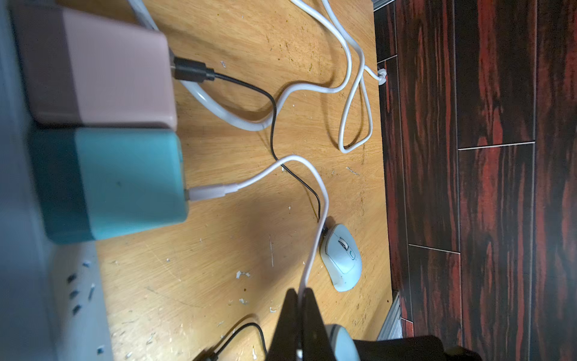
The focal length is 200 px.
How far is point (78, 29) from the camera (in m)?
0.074
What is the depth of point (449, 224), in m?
0.474
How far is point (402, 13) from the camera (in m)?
0.462
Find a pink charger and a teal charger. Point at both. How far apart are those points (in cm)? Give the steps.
Pink charger: at (95, 62), depth ≈ 7.7 cm
Teal charger: at (109, 174), depth ≈ 7.8 cm
Gap across the image ≈ 4.0 cm
Depth gap = 7.8 - 7.7 = 0.1 cm
Straight-line distance = √(gap across the image² + depth gap²) = √(4.0² + 0.1²) = 4.0 cm
